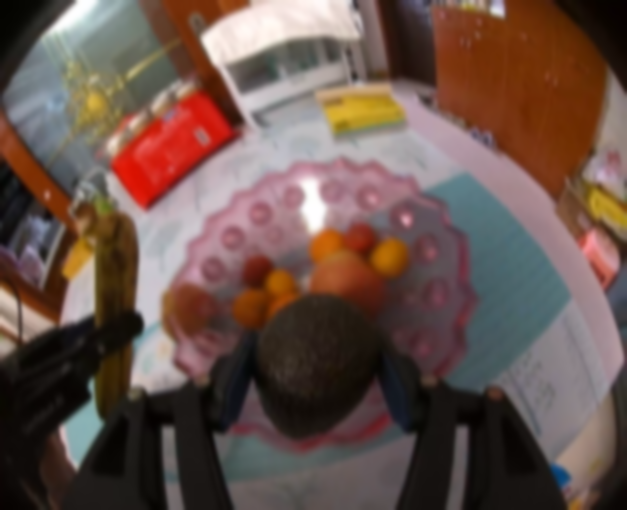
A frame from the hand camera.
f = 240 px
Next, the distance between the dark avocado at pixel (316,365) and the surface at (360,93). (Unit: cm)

around 42.4 cm

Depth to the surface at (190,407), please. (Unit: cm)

around 6.0 cm

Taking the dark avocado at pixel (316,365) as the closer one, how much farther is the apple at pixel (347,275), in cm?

around 9.8 cm

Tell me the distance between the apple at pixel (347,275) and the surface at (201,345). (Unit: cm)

around 14.7 cm

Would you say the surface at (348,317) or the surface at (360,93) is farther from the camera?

the surface at (360,93)

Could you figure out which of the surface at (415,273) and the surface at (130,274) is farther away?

the surface at (415,273)

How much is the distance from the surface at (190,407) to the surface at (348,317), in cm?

around 7.1 cm

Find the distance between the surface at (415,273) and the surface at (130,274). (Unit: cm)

around 21.6 cm

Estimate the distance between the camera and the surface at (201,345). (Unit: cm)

around 19.8 cm

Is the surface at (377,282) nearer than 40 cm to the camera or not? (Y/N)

Y

